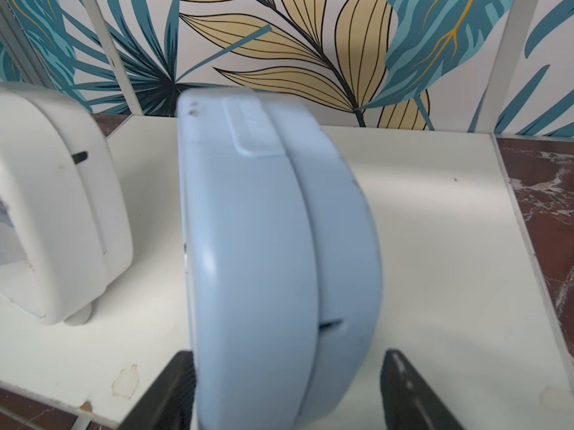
- viewer distance to the surface at <546, 342>: 12.9 centimeters
- distance from the surface at <546, 342> to the surface at <185, 371>: 13.2 centimeters
- camera-to-surface at <185, 371> distance: 9.0 centimeters
- depth of the surface at <515, 86>: 45.6 centimeters
- camera depth of the surface at <437, 41>: 44.4 centimeters
- the surface at <27, 61> depth from viewpoint: 62.9 centimeters
- range to the surface at <512, 141>: 46.4 centimeters
- the surface at <384, 79> depth: 49.6 centimeters
